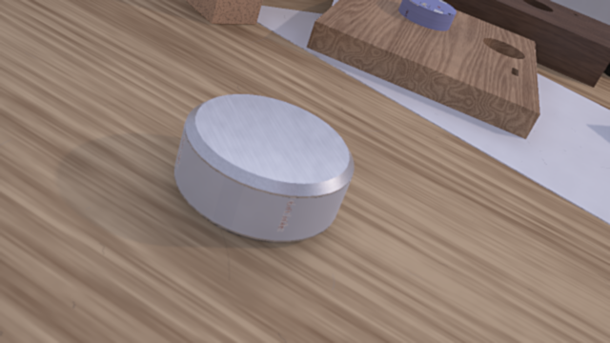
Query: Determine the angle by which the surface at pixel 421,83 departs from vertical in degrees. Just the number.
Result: 0
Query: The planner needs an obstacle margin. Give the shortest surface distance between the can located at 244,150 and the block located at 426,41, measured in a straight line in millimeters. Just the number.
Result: 169
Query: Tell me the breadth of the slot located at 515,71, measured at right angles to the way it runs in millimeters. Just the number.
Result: 6
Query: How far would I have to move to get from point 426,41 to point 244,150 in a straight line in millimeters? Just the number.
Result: 302
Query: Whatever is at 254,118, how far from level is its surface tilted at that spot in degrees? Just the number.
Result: 0
